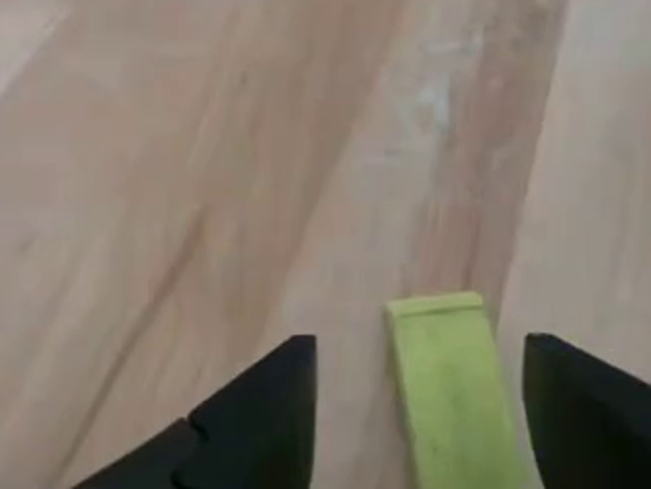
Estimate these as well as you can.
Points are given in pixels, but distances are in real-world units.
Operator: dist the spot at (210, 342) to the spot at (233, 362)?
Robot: Roughly 0.007 metres.
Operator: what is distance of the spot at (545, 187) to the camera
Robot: Roughly 0.157 metres.
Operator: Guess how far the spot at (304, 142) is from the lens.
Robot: Roughly 0.167 metres.
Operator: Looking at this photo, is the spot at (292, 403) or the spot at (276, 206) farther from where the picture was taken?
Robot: The spot at (276, 206).
